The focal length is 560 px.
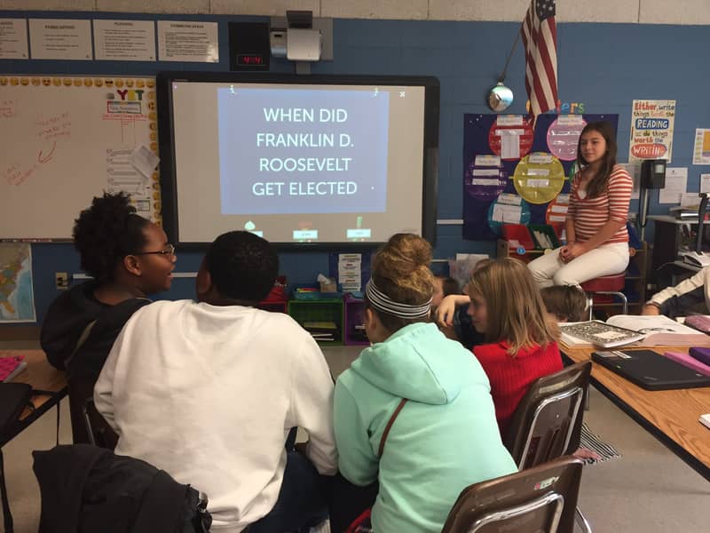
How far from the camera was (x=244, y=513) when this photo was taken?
119 centimetres

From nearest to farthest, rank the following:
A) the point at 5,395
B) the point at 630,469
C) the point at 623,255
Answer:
the point at 5,395 → the point at 630,469 → the point at 623,255

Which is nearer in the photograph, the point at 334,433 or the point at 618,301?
the point at 334,433

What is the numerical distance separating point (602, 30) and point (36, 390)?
14.4 ft

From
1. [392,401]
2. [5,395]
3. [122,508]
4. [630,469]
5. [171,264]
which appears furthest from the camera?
[630,469]

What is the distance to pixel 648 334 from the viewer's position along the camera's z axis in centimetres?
201

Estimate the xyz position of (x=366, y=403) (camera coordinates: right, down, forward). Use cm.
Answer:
(2, 29, 121)

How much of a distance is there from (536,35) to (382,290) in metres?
2.98

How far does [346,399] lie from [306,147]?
318 centimetres

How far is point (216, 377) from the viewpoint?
1.17 metres

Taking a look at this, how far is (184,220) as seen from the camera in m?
4.19

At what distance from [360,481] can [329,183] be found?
10.3 feet

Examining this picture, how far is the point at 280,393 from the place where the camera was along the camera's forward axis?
4.01ft

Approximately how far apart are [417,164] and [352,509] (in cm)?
321

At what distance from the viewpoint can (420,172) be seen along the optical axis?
169 inches

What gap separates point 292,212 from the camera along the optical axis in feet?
14.0

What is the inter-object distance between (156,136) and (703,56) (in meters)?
4.21

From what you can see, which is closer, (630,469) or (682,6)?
(630,469)

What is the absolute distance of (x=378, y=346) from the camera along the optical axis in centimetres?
117

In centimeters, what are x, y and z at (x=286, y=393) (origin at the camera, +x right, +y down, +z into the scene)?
(-15, 28, 123)

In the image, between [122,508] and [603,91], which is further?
[603,91]

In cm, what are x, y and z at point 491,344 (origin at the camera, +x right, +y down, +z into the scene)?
(41, 24, 171)

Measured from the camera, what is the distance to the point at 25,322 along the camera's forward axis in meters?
4.22
